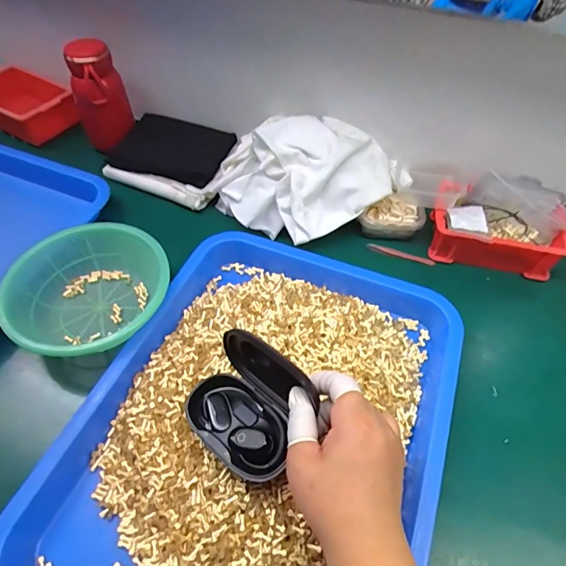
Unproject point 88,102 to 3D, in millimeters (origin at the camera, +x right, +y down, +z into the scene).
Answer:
(-280, -260, 593)

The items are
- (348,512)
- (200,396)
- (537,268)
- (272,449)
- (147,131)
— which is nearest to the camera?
(348,512)

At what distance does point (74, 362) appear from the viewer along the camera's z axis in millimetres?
406

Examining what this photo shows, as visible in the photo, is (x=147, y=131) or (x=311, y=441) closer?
(x=311, y=441)

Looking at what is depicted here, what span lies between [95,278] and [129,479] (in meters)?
0.238

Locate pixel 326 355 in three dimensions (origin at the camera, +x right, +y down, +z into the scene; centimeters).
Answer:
(4.0, 6.5, 37.3)

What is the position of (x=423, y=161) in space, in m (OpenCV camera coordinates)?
(0.195, -0.168, 0.571)

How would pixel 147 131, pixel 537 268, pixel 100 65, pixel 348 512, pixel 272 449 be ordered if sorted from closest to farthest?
1. pixel 348 512
2. pixel 272 449
3. pixel 537 268
4. pixel 100 65
5. pixel 147 131

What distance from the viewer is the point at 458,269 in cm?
50.6

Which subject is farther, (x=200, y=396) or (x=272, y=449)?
(x=200, y=396)

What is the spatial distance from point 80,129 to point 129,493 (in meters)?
0.554

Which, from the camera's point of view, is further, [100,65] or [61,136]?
[61,136]

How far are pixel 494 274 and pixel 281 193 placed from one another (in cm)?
27.7

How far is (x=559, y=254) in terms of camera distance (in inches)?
18.16

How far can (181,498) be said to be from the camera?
321 millimetres

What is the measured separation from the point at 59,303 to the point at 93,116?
332 mm

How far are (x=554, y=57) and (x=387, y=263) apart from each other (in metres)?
0.325

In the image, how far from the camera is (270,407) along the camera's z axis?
326mm

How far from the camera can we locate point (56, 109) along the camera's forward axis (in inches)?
24.05

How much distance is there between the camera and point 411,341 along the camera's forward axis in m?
0.435

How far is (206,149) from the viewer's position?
654 mm

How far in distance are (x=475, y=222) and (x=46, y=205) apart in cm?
58.8

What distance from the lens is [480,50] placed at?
1.735 ft
